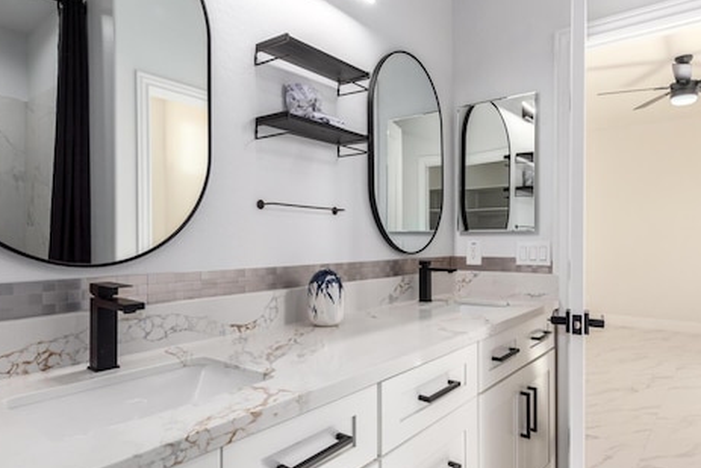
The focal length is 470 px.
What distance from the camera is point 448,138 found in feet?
8.22

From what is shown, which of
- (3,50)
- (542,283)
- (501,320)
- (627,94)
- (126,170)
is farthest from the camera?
(627,94)

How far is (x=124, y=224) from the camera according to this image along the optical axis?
1.18 m

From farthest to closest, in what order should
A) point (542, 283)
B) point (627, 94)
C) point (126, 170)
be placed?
point (627, 94)
point (542, 283)
point (126, 170)

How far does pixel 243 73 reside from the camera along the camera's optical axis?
1.49 meters

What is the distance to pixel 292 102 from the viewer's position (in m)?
1.59

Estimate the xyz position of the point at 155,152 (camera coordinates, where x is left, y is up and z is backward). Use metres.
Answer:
(0.51, 0.21, -1.26)

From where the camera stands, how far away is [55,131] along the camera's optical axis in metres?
1.08

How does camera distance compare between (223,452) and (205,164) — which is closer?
(223,452)

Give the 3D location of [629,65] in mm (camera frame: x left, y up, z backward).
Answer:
(-2386, 1433, -4041)

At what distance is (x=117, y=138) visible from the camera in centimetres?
119

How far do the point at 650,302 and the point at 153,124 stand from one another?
6492 millimetres

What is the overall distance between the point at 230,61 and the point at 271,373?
957 millimetres

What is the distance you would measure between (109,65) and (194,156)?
11.4 inches

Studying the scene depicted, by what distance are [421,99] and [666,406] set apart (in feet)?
9.09

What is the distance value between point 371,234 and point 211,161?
0.83m

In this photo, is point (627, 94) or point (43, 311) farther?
point (627, 94)

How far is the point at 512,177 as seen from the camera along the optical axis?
2300 mm

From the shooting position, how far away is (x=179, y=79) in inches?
51.8

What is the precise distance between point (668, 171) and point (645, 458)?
15.0ft

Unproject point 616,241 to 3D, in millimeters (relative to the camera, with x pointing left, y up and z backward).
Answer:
(-3562, -106, -6206)

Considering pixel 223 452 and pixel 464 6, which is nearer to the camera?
pixel 223 452

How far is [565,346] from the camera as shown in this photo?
2.12 metres
